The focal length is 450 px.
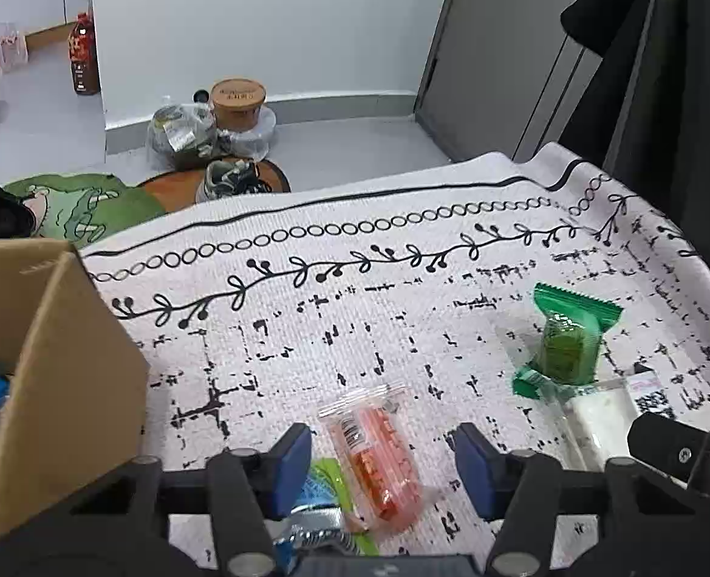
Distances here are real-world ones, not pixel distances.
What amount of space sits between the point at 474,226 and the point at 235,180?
642 mm

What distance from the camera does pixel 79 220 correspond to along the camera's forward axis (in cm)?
87.6

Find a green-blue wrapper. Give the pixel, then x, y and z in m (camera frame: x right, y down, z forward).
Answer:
[321,503], at (-0.013, 0.078, 0.151)

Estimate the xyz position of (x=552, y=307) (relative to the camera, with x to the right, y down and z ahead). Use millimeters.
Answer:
(97, 9, 207)

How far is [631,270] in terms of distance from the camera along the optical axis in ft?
0.934

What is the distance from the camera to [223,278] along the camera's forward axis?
237mm

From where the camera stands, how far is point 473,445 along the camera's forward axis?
0.110 m

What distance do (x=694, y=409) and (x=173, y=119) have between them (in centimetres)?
106.4

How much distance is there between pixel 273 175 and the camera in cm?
105.0

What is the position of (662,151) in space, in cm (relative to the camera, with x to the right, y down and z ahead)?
(25.6, -12.2, 30.5)

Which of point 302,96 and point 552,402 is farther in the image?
point 302,96

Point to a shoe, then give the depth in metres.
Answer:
[230,178], 0.823 metres

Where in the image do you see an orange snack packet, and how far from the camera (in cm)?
(379,467), 16.9 cm

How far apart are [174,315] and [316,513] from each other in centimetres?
12.9

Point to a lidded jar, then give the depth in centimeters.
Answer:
(236, 102), 97.3 centimeters

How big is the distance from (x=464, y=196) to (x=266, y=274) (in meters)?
0.149

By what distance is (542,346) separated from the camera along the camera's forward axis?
21.0 cm

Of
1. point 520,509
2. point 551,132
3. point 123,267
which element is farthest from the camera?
point 551,132

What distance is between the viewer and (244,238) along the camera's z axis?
25.9 cm

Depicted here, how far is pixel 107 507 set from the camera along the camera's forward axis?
7.5 cm

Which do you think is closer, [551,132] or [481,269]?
[481,269]

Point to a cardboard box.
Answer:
(66, 369)

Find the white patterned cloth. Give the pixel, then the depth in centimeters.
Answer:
(389, 284), 24.3 centimeters
